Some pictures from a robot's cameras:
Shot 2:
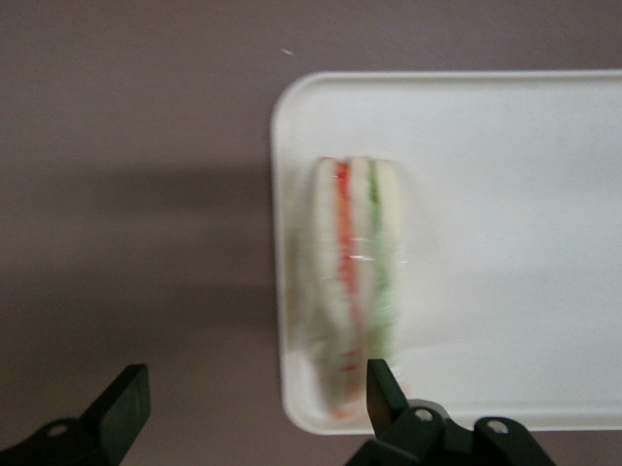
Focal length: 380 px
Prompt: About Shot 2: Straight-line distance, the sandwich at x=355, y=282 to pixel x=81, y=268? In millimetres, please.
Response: 206

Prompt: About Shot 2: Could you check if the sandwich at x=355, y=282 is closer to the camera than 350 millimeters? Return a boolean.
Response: True

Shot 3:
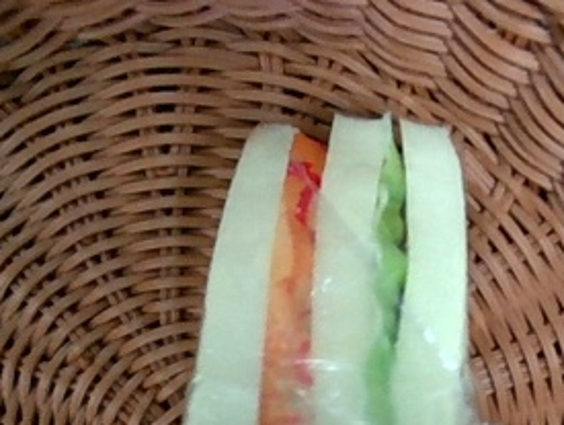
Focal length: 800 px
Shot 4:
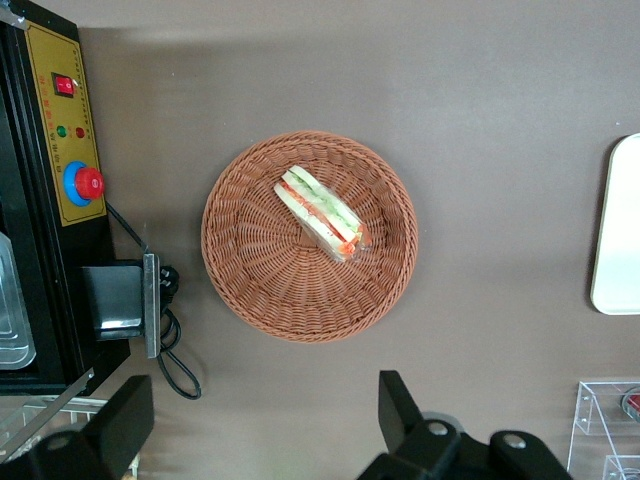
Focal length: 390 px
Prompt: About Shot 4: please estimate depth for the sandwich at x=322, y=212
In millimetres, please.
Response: 469

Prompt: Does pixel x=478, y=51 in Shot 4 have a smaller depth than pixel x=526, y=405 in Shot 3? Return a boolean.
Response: False

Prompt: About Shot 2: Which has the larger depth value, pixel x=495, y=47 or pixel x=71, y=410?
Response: pixel x=71, y=410

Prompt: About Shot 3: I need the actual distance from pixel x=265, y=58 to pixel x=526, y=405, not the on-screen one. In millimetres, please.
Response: 109

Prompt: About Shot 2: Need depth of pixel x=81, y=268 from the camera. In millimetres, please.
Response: 272

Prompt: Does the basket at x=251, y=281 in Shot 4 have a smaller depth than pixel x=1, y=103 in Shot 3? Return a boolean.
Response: False

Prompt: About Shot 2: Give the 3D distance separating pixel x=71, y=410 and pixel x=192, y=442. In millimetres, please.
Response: 101

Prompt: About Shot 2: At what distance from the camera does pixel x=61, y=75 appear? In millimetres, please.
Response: 236

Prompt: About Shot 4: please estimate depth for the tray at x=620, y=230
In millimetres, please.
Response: 565

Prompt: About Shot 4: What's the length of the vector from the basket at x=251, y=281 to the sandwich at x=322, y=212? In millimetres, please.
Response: 182

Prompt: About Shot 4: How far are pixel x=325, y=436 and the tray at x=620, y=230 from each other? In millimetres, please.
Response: 565

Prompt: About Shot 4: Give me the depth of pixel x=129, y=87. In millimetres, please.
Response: 539

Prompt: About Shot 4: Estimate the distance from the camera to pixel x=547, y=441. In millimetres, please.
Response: 653

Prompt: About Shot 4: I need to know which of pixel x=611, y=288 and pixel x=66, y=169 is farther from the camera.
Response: pixel x=611, y=288

